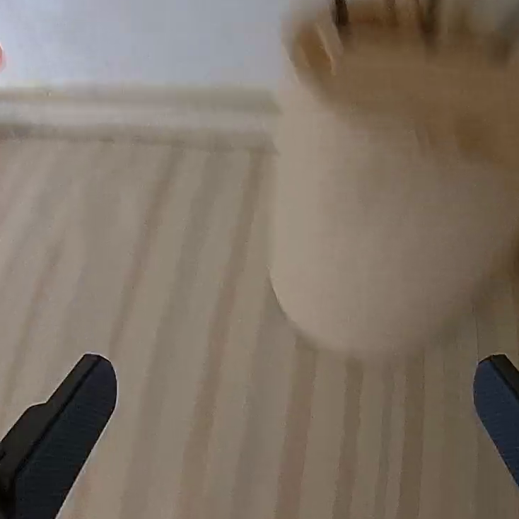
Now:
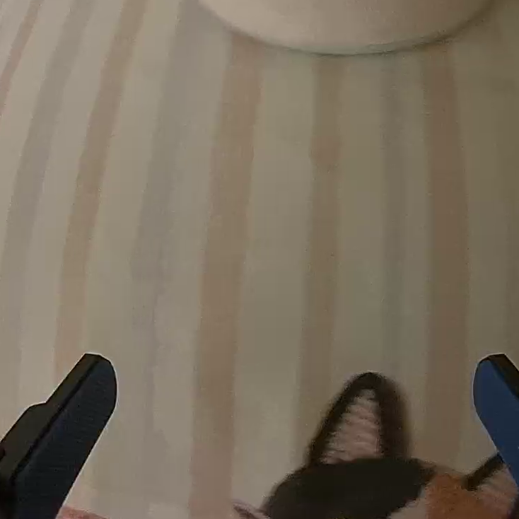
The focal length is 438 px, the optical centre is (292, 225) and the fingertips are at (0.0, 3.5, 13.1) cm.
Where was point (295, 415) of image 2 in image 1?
out of view
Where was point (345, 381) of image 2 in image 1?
out of view
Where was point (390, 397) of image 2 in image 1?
out of view
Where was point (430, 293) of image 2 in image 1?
[400, 492]
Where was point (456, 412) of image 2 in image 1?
out of view
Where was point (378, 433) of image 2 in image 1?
out of view
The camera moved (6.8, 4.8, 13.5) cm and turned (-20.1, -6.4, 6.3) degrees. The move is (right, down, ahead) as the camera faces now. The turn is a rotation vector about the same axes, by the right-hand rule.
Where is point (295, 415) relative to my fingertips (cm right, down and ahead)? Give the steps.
Same point in image 1: out of view, so can't triangulate
Depth: about 14.2 cm
Right of the camera: about 0.1 cm
Down from the camera: about 6.6 cm
From the fingertips = (right, down, depth) - fingertips = (0.1, 6.6, 14.2) - (0.0, 3.5, 13.1) = (0.1, 3.1, 1.1) cm
Between the fingers? no
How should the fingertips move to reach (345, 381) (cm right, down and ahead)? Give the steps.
Same point in image 1: out of view, so can't triangulate
Depth: about 14.3 cm
Right of the camera: about 1.8 cm
Down from the camera: about 5.3 cm
From the fingertips = (right, down, depth) - fingertips = (1.8, 5.3, 14.3) - (0.0, 3.5, 13.1) = (1.8, 1.8, 1.2) cm
Between the fingers? no
